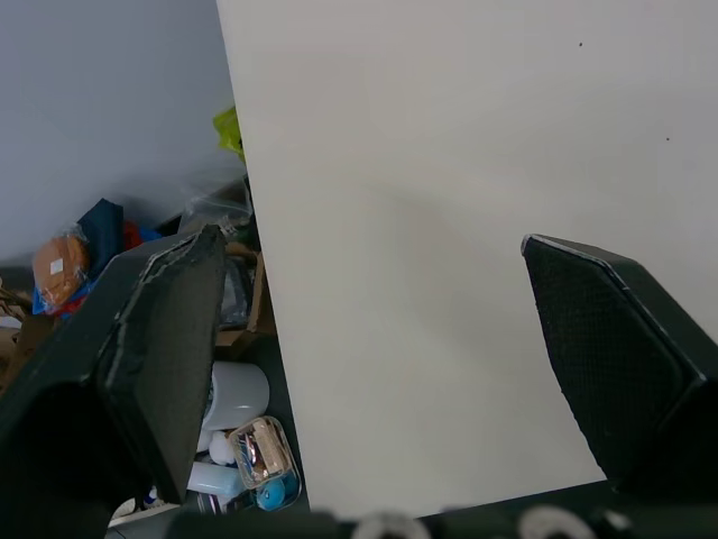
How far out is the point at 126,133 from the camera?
82.1cm

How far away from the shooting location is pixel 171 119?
81.8 centimetres

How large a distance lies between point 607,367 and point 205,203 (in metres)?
1.04

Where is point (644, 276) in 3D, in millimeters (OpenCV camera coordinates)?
(45, 2, 68)

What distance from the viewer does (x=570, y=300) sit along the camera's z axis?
80 mm

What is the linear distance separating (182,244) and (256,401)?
92.5 cm

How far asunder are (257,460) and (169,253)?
0.96 m

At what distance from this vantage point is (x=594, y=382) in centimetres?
7.4

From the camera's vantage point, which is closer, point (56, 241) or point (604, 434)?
point (604, 434)

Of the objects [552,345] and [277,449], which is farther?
[277,449]

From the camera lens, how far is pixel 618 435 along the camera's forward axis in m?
0.07

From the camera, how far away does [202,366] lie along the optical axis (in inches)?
3.12

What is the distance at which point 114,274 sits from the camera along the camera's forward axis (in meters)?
0.07

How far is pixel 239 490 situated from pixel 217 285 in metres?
0.98

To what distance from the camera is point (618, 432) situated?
68 millimetres

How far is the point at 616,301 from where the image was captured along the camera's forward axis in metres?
0.07

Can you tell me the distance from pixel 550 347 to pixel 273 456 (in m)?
0.93

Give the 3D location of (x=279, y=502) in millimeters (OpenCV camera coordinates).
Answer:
(-161, 491, 895)

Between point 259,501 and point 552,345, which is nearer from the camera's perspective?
point 552,345

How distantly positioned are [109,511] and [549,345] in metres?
0.08

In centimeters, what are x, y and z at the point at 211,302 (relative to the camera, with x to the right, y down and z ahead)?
(-2.9, 0.7, 8.6)
